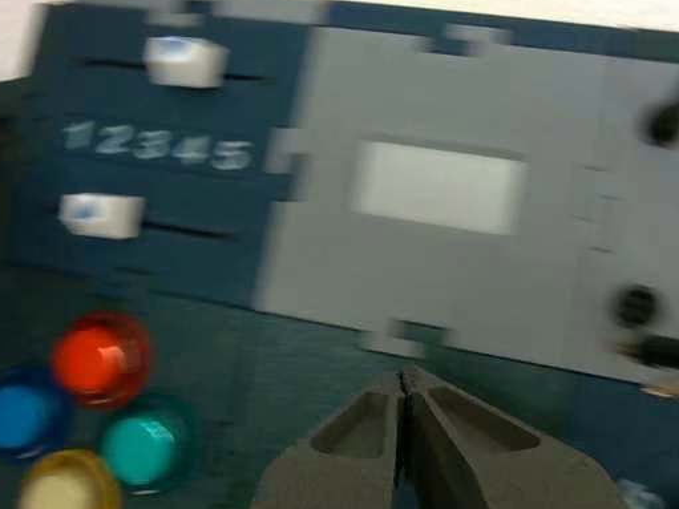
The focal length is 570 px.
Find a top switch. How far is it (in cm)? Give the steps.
Position in the image: (186, 61)
Edges: (146, 58), (224, 65)
Span in pixels = sqrt((224 - 146)**2 + (65 - 58)**2) = 78 px
Actual span ~ 2.5 cm
Distance = focal length * actual span / span in pixels = 570 * 2.5 / 78 = 18.3 cm
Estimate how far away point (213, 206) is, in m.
0.190
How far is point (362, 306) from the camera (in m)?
0.179
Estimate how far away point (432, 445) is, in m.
0.105
